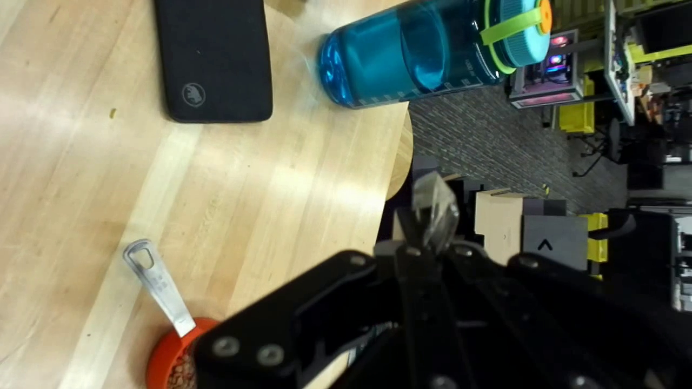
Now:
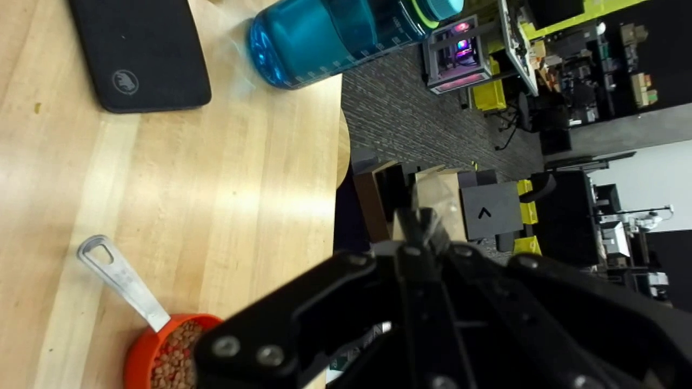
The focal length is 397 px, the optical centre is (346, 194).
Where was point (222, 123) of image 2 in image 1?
[279, 137]
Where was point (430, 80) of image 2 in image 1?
[513, 93]
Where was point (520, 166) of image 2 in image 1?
[598, 198]
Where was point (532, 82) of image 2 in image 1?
[629, 110]
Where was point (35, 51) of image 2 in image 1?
[118, 60]
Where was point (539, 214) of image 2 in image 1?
[610, 253]
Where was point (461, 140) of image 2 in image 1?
[536, 160]
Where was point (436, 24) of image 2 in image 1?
[512, 69]
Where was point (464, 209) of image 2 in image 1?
[523, 238]
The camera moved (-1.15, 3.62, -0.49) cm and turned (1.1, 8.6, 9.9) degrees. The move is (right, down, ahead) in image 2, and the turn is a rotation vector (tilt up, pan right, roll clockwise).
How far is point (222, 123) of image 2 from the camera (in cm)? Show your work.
Match in image 1: (279, 137)
Lens distortion: small
Without the rotation = (279, 137) rotated by (-1.1, -8.6, -9.9) degrees = (208, 161)
Parallax in y = 161 - 123 = 38 px
Pixels from centre = 161 - 194 = -33 px
Depth = (focal length × move down - pixels from centre × move ahead) / parallax = (397 × 3.62 - (-33) × (-0.49)) / 38 = (1437.14 - 16.17) / 38 = 1420.97 / 38 = 37.4 cm
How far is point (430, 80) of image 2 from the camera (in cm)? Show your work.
Match in image 1: (513, 93)
Lens distortion: small
Without the rotation = (513, 93) rotated by (-1.1, -8.6, -9.9) degrees = (428, 85)
Parallax in y = 85 - 80 = 5 px, too small to triangulate
Estimated depth ≈ 305.1 cm
